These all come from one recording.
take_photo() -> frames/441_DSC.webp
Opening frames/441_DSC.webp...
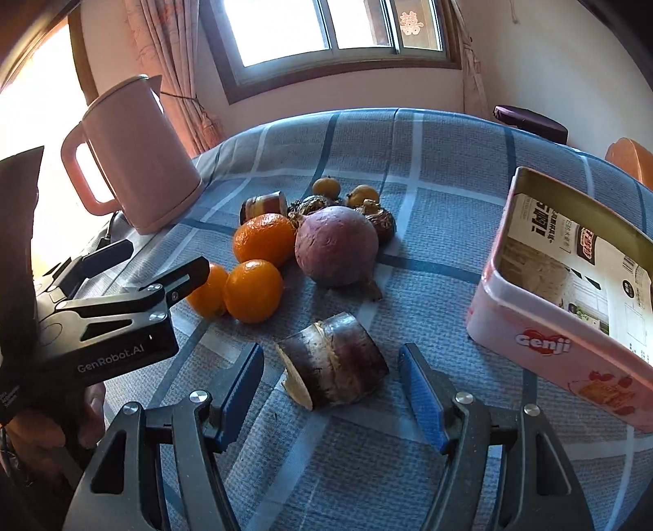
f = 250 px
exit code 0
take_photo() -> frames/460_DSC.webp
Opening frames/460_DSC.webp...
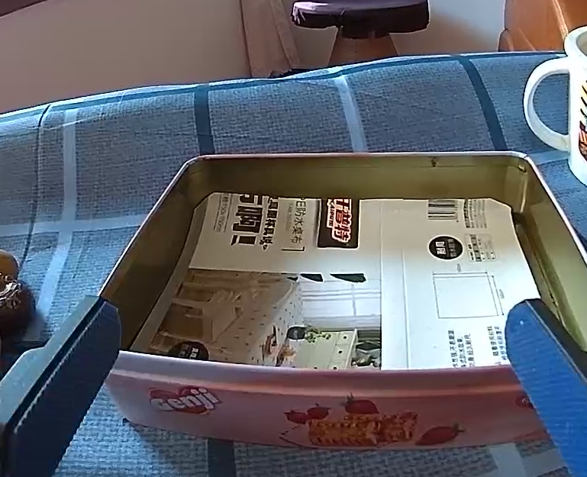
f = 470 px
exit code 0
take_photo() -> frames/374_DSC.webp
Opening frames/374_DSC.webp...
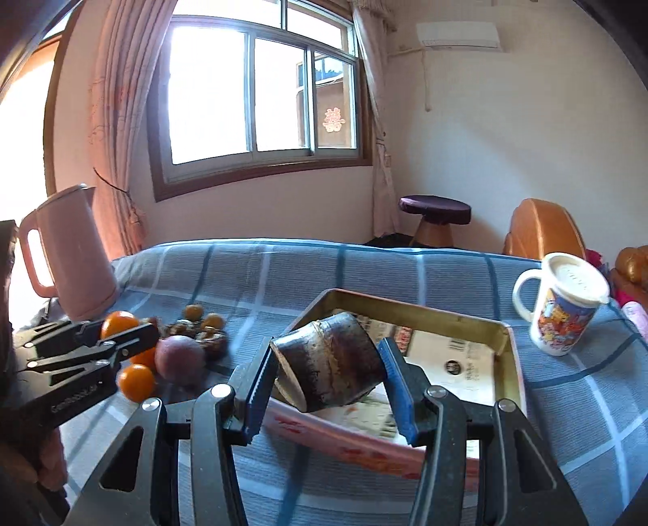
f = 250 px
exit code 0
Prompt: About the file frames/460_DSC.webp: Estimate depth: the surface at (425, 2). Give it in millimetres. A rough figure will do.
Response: 1733 mm.

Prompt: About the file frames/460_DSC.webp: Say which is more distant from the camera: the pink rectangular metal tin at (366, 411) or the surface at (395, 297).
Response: The surface at (395, 297).

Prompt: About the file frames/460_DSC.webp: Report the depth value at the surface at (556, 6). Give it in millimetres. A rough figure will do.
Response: 958 mm.

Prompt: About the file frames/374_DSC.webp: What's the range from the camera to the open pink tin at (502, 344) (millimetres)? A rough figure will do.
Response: 200 mm.

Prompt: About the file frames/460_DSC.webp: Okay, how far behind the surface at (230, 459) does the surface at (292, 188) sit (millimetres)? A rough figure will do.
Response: 111 mm.

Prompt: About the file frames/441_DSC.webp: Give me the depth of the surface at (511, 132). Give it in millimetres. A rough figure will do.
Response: 181 mm.

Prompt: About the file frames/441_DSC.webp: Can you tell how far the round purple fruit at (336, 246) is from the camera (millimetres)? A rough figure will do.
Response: 128 mm.

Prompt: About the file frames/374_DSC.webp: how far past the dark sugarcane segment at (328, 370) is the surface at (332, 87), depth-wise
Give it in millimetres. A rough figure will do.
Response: 1529 mm.

